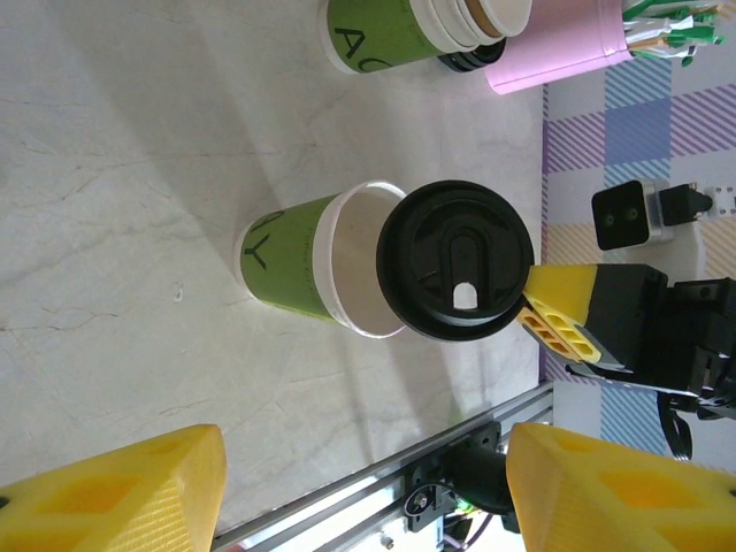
If the small green paper cup at pixel (305, 258) stays put and the lid at pixel (453, 235) is nudged so they separate, which way is the lid at pixel (453, 235) nudged, left or right, as the camera sees it? Answer: Right
After turning the image 90 degrees clockwise, is the small green paper cup at pixel (305, 258) below or above the lid at pixel (453, 235)? Answer: Above
